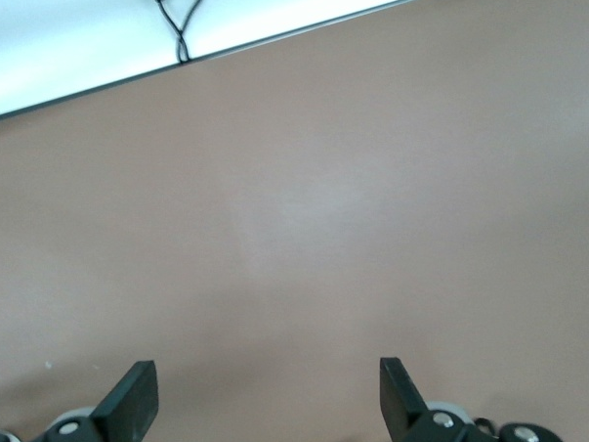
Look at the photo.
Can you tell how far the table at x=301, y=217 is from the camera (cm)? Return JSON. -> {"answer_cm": 57.0}
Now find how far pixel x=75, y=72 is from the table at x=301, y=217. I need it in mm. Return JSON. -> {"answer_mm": 393}
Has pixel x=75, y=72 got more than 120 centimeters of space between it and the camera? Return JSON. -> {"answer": false}
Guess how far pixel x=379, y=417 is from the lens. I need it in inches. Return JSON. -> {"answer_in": 22.3}
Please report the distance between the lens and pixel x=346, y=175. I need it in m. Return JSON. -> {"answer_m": 0.577}
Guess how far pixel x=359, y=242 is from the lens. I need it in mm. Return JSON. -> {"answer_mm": 574}
